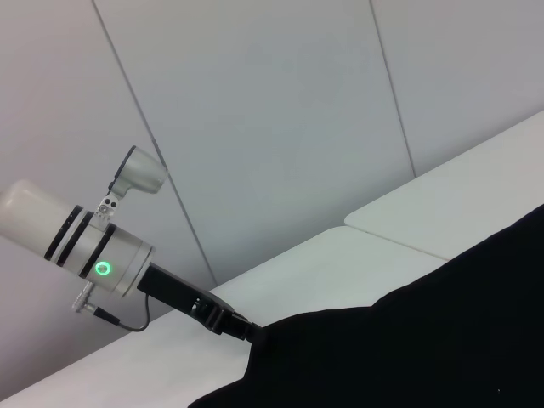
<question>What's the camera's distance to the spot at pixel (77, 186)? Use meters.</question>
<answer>0.718 m, roughly.</answer>
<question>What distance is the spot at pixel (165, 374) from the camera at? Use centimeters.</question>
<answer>Estimated at 57.5 cm.</answer>
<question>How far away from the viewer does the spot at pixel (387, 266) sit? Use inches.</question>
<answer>Somewhere near 24.8 in.</answer>
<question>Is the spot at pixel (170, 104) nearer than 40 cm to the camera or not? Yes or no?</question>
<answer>No</answer>
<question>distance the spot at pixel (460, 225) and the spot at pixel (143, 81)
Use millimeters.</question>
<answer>It's about 465 mm.</answer>
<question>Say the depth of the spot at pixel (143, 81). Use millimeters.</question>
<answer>Roughly 713 mm from the viewpoint.</answer>
